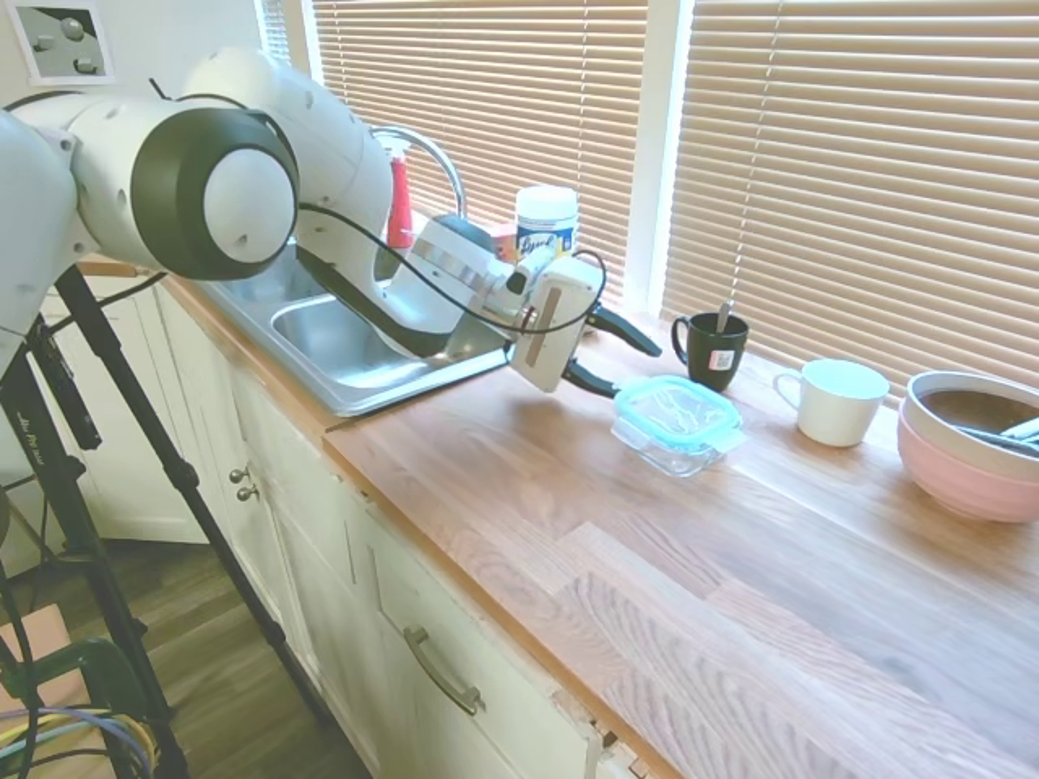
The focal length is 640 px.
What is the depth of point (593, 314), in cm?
79.1
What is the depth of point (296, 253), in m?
0.61
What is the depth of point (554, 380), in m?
0.88
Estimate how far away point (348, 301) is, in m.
0.66
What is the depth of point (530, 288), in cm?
80.5
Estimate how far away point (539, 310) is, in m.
0.83
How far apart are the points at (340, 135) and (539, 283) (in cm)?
31.4
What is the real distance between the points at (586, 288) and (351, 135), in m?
0.32
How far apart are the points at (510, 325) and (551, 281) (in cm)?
8.2
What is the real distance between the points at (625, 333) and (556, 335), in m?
0.10
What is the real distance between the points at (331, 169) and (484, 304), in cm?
31.9
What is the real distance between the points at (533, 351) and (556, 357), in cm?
3.6
